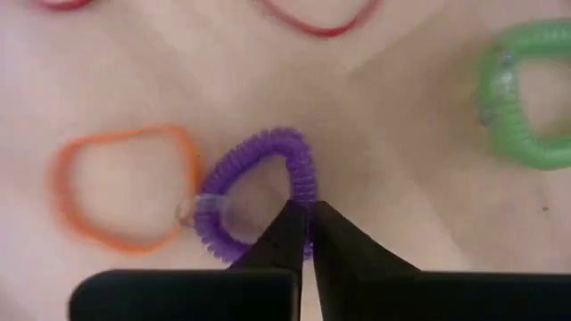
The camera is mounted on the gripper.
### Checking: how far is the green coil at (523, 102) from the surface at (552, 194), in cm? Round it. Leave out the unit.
4

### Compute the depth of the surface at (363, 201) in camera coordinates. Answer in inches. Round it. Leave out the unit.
4

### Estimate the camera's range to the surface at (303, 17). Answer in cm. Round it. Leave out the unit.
10

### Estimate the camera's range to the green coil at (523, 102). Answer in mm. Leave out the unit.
100

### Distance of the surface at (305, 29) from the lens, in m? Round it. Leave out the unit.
0.10

